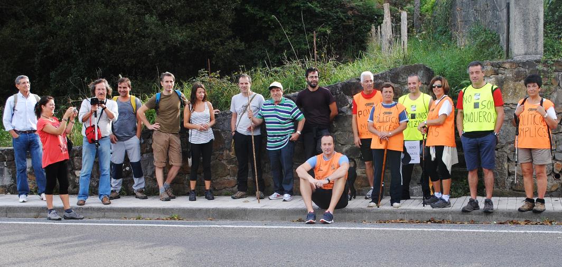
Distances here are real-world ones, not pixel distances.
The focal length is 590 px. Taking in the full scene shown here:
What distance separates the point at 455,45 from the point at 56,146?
26.5 ft

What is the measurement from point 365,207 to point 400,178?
2.25ft

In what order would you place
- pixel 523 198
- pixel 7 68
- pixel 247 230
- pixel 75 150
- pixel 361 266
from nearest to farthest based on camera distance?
1. pixel 361 266
2. pixel 247 230
3. pixel 523 198
4. pixel 75 150
5. pixel 7 68

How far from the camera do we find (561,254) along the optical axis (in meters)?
5.59

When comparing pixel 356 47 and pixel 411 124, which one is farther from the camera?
pixel 356 47

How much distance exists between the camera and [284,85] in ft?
37.3

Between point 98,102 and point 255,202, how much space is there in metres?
2.98

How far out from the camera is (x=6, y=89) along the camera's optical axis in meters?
21.7

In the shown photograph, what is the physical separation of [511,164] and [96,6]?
15.8 m

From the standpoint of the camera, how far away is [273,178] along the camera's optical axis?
379 inches

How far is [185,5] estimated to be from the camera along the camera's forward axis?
21.4 meters

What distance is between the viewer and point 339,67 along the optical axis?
11.9m

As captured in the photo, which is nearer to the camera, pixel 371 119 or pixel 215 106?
pixel 371 119

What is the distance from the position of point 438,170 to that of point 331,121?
207 centimetres

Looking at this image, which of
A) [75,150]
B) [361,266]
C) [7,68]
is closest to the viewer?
[361,266]

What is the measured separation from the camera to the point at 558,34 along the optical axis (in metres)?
10.8

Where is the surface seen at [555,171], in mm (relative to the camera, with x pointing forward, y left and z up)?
(8859, -4152, -575)

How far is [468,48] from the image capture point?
11.2m

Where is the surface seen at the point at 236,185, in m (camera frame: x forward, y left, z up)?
(10.35, 0.79, -0.92)

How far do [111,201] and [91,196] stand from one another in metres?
1.13

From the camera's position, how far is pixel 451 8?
1510 cm

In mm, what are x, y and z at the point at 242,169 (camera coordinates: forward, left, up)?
(9789, 649, -609)

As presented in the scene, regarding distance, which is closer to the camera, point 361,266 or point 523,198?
point 361,266
